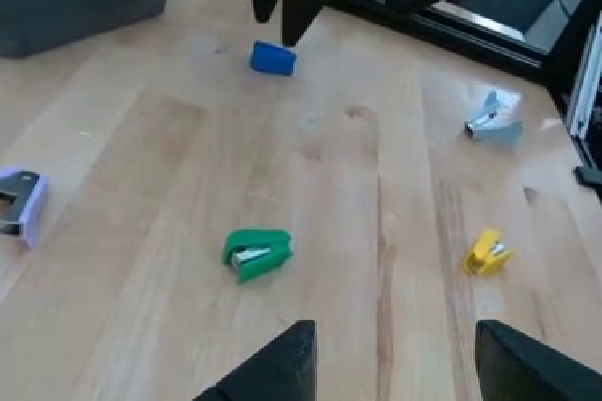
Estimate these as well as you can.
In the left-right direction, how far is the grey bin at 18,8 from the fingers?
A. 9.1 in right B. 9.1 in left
B.
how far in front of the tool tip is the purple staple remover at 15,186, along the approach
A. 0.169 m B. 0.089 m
A.
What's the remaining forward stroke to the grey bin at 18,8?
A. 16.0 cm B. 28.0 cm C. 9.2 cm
B.
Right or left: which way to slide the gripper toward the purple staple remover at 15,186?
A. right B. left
B.
